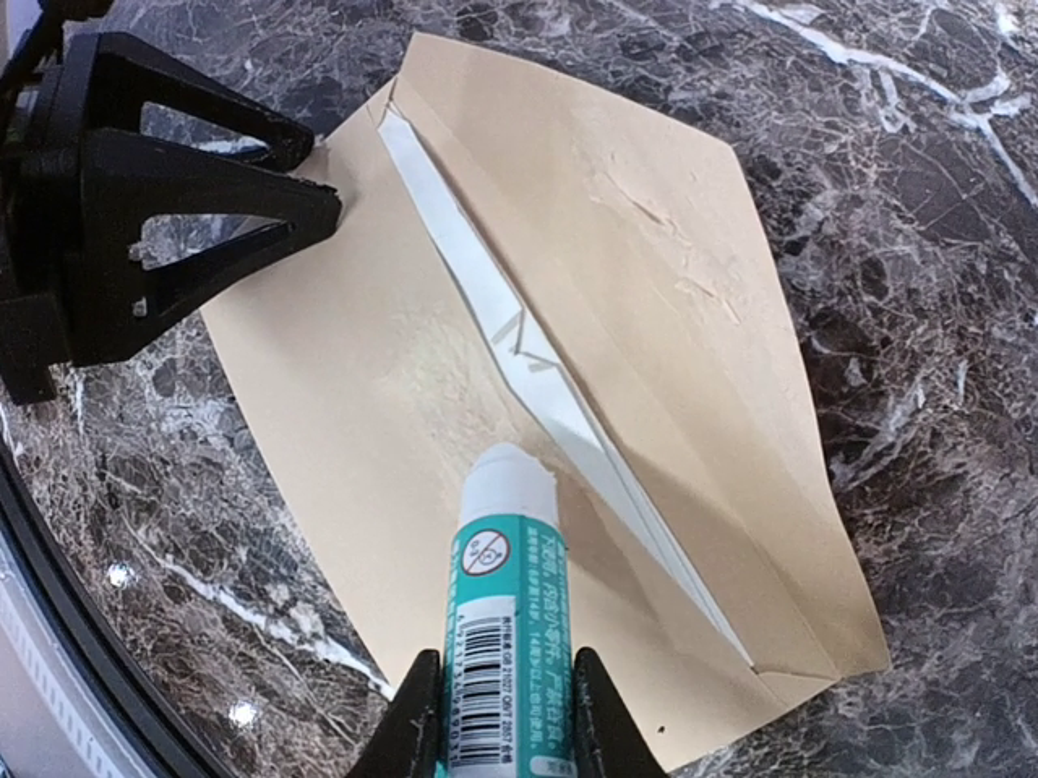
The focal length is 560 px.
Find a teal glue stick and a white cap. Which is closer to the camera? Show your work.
Teal glue stick: at (506, 668), depth ≈ 8.1 cm
White cap: at (506, 482), depth ≈ 11.2 cm
Depths: 8.1 < 11.2
Answer: teal glue stick
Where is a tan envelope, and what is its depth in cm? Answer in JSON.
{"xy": [613, 214], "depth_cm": 13.4}
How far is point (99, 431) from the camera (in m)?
0.209
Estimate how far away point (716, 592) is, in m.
0.119
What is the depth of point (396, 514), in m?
0.150
